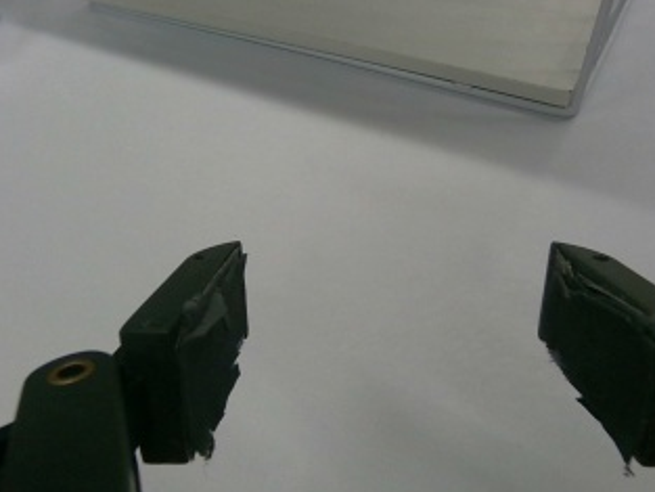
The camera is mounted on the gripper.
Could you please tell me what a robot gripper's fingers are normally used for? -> They are normally used for grasping and holding objects.
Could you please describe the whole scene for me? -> Two dark gripper fingers with worn, ragged inner faces reach in from the lower left and right over a plain, pale surface. At the top, part of a beige, flat-looking object with a thin greyish edge can be seen, with a soft shadow beside it. Nothing is held between the fingers.
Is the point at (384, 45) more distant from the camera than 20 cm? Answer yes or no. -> yes
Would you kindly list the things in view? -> There are two dark gripper fingers, a pale surface, and part of a beige object with a greyish edge.
